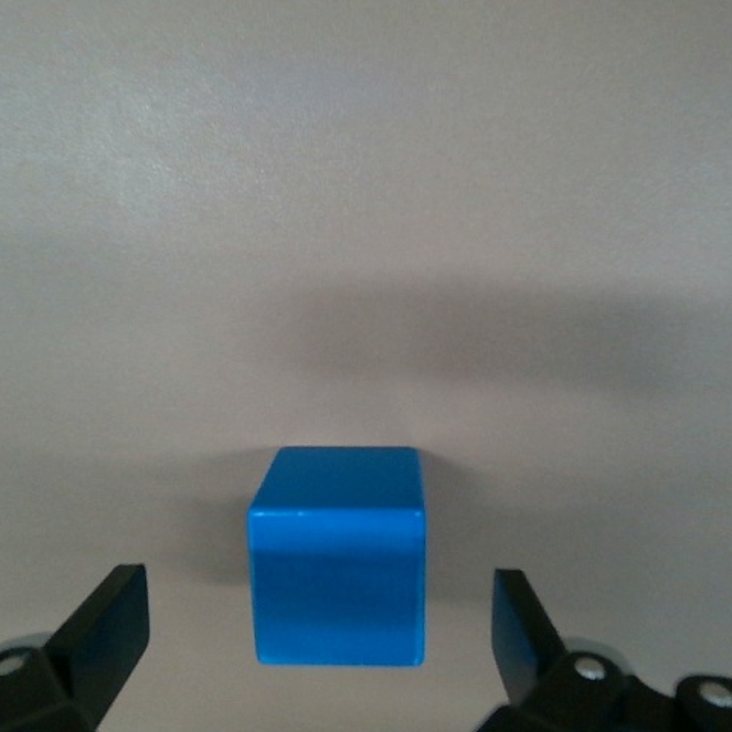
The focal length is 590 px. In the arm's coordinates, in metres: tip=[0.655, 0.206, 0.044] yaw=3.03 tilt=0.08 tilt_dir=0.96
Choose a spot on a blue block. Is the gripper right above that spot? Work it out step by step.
Blue block: at (336, 519)
Going straight down, the gripper lands at: (326, 583)
Offset right in the picture: about 0.004 m
Offset up in the picture: about 0.022 m
Picture right, in the arm's axes = (cos(yaw), sin(yaw)) = (cos(3.03), sin(3.03)) = (-0.994, 0.111)
Picture up, in the arm's axes = (-sin(yaw), cos(yaw)) = (-0.111, -0.994)
Move = offset right * picture right + offset up * picture up = 0.004 * (-0.994, 0.111) + 0.022 * (-0.111, -0.994) = (-0.006, -0.021) m
New position = tip + move = (0.655, 0.206) + (-0.006, -0.021) = (0.649, 0.185) m
Length of the move = sqrt((-0.006)^2 + (-0.021)^2) = 0.022 m
Lined up (within 0.02 m)? 0.022 >= 0.02, so no
